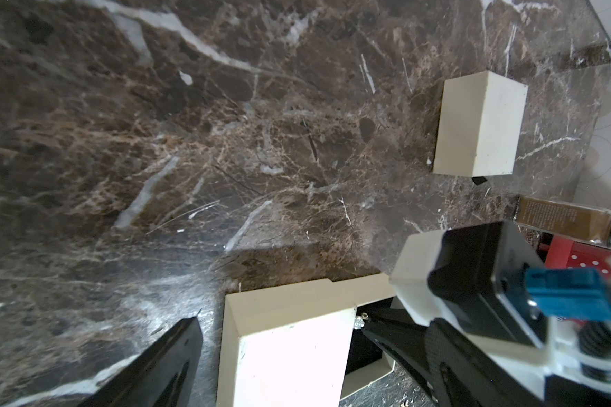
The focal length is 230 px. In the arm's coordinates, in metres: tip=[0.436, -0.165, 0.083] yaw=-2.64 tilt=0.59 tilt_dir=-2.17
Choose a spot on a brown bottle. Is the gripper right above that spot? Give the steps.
Brown bottle: pixel (567, 222)
Where the gripper would land: (257, 261)
Offset right in the image ~ 0.398 m
Offset up in the image ~ -0.023 m (measured in the arm's xy plane; from this camera angle, the point appears above the landing spot)
Image right, in the arm's axes = (cos(yaw), sin(yaw)) = (cos(-2.64), sin(-2.64)) = (-0.877, -0.481)
Image up, in the arm's axes = (-sin(yaw), cos(yaw)) = (0.481, -0.877)
Move = offset right * image right + offset up * image up = 0.398 * (-0.877, -0.481) + (-0.023) * (0.481, -0.877) = (-0.360, -0.171) m
Goal = tip + move = (0.436, -0.165) + (-0.360, -0.171) = (0.076, -0.336) m
Length of the move = sqrt((-0.360)**2 + (-0.171)**2) = 0.399 m
Lined up (within 0.02 m)? 0.399 >= 0.02, so no
